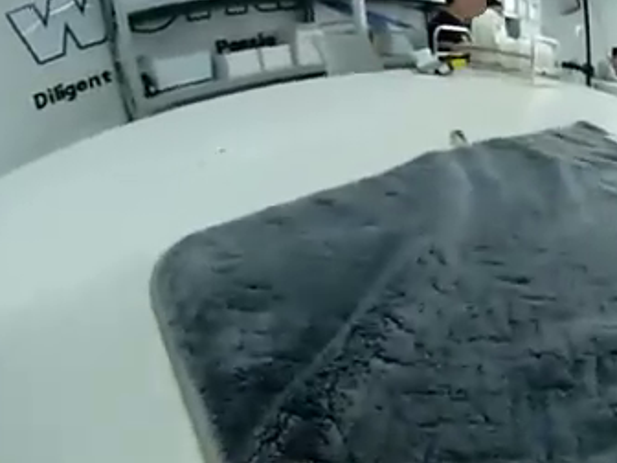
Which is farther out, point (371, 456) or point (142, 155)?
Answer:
Point (142, 155) is farther.
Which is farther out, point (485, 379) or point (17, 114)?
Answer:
Point (17, 114) is farther.
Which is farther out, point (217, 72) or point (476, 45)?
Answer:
Point (217, 72) is farther.
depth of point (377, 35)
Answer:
Maybe 2.98 meters.
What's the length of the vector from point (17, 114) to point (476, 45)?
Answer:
Approximately 2.56 meters.
